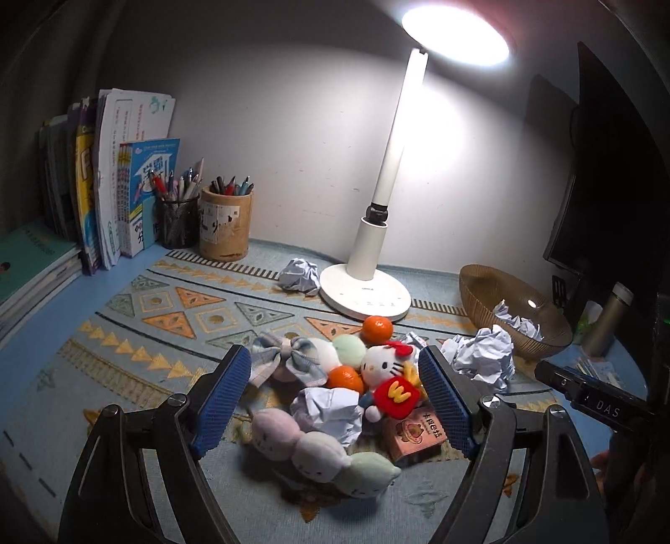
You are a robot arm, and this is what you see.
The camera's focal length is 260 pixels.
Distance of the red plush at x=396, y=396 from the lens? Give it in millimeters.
198 millimeters

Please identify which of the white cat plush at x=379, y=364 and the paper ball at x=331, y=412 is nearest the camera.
the paper ball

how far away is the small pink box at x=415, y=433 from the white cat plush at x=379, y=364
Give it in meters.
0.076 meters

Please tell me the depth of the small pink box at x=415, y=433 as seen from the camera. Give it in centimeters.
19.5 centimeters

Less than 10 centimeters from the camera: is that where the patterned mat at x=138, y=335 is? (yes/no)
no

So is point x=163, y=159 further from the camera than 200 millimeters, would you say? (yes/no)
yes

